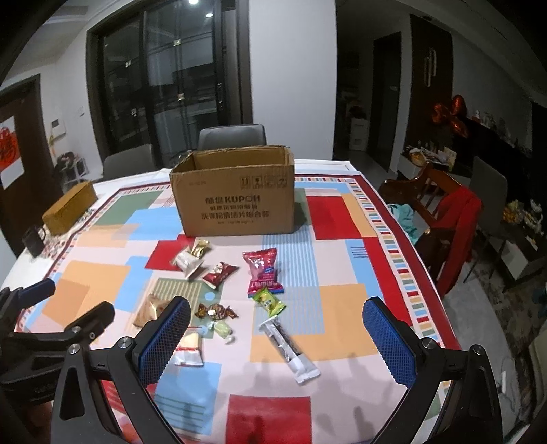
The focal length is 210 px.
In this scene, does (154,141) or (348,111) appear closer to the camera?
(154,141)

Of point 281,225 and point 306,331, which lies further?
point 281,225

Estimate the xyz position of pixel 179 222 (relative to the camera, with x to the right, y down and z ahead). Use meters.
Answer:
(-0.244, -0.033, 0.489)

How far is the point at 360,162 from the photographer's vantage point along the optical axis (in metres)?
2.877

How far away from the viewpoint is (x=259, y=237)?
0.433 meters

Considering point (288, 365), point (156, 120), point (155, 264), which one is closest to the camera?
point (288, 365)

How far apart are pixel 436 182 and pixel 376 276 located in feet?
2.056

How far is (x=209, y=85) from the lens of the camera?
1.258 m

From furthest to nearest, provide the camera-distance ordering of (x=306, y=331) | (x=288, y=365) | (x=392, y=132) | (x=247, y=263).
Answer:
(x=392, y=132) > (x=247, y=263) > (x=306, y=331) > (x=288, y=365)

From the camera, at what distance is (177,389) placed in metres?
0.197

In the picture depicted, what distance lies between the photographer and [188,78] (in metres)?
1.205

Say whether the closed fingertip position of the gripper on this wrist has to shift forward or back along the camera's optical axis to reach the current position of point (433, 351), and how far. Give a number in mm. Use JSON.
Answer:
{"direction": "back", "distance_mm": 73}

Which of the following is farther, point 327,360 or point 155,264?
point 155,264

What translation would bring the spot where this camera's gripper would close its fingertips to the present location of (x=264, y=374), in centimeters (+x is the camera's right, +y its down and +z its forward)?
(-1.6, 14.1, 9.7)

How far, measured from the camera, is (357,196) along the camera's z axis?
566 mm

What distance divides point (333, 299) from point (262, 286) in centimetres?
11.5

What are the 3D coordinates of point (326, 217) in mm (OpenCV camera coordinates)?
(117, -43, 488)

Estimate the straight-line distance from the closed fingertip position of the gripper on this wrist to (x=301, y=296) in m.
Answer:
0.206

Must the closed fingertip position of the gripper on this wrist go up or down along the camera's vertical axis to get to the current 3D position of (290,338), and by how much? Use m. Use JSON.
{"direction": "down", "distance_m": 0.106}

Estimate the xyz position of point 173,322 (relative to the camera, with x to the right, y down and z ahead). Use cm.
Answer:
(-5.0, 4.2, 8.7)

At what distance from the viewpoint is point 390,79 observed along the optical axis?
6.629 feet

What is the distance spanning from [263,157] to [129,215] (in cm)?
44.4

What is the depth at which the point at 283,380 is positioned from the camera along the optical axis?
0.717 feet

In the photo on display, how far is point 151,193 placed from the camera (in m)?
0.646

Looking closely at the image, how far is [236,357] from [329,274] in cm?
20.6

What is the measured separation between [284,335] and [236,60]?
5.506 feet

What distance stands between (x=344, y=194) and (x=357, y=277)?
0.993 feet
